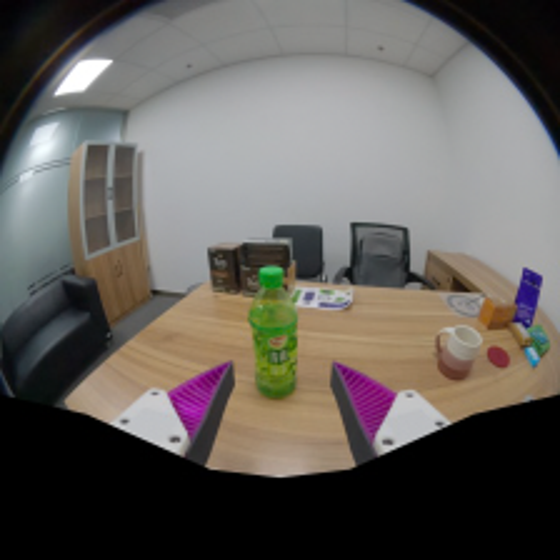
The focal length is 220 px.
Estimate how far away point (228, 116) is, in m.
1.596
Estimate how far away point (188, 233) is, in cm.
208.5
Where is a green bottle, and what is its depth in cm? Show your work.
Position in the image: (273, 316)
Edge pixels: (253, 332), (296, 332)
Apparent span = 296 - 253 = 43 px
Actual span ≈ 5.1 cm
Depth = focal length × actual span / apparent span = 220 × 5.1 / 43 = 26.1 cm
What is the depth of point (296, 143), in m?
1.577
